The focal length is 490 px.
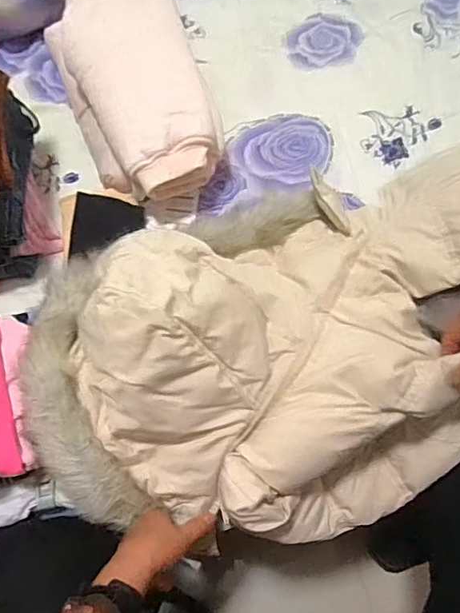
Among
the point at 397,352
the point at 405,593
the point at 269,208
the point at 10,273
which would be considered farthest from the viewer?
the point at 405,593

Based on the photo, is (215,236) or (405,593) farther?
(405,593)

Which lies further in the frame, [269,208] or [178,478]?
[269,208]

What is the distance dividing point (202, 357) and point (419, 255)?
10.06 inches

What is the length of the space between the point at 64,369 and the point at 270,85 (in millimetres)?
564

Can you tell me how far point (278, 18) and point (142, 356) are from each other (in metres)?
0.707

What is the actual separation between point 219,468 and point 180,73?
1.561 feet

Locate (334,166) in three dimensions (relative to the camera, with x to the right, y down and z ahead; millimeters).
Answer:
(150, -192, 739)

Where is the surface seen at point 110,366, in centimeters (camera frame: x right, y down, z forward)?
(-11.5, 6.1, 46.8)

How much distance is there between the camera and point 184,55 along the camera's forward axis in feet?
2.165

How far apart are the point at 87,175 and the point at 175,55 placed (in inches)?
8.04

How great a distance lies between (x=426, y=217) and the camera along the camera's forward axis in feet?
1.763

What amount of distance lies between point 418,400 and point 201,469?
0.229 meters

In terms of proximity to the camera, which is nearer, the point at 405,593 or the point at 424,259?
the point at 424,259

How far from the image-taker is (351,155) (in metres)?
0.746

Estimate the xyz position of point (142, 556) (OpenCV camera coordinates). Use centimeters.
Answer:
(-8.0, 23.0, 42.2)

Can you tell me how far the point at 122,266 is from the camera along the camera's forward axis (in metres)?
0.472

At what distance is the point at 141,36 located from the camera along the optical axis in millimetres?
645

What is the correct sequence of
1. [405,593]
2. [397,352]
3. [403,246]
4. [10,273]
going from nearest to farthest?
[397,352], [403,246], [10,273], [405,593]

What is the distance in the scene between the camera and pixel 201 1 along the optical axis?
3.028ft

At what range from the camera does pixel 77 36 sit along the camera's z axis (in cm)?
68.2

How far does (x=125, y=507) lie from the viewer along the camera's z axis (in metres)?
0.495

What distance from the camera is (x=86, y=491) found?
1.587 ft
